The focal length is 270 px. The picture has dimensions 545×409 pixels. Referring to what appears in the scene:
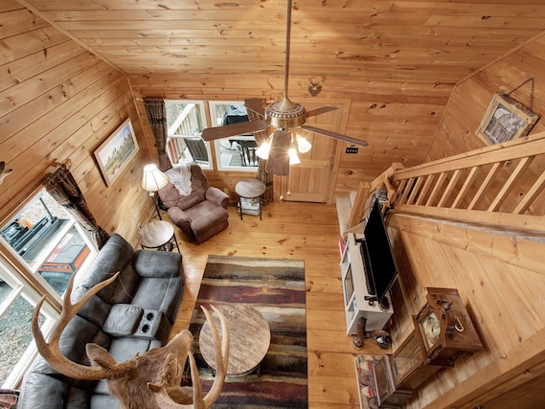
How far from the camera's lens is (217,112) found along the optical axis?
14.9 feet

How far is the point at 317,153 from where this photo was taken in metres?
4.38

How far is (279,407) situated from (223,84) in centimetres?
398

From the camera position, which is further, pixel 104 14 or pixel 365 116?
pixel 365 116

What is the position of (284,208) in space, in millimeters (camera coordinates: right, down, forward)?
(225, 69, 4857)

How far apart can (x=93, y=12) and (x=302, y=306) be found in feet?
12.2

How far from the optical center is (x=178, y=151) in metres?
4.95

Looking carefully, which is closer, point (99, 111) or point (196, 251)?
point (99, 111)

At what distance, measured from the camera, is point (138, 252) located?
3.40 meters

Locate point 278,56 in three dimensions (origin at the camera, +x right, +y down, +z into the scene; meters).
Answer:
(0.07, -1.71, 3.08)

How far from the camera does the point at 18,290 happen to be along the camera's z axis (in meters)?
2.32

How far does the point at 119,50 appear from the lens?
9.85 ft

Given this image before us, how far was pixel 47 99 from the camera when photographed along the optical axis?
8.11 feet

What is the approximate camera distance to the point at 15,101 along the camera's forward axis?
2.17 metres

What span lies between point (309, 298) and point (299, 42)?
2981 millimetres

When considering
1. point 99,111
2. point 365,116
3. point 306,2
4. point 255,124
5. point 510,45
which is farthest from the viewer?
point 365,116

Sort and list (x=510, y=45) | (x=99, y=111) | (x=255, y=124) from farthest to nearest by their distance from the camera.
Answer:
(x=99, y=111), (x=510, y=45), (x=255, y=124)

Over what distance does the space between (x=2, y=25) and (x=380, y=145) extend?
4.34m

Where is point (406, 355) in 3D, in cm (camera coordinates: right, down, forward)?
(115, 130, 231)

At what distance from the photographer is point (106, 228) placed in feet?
11.1

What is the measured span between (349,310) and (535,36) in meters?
3.17

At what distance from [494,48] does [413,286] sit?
248 cm

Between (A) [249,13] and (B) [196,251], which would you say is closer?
(A) [249,13]
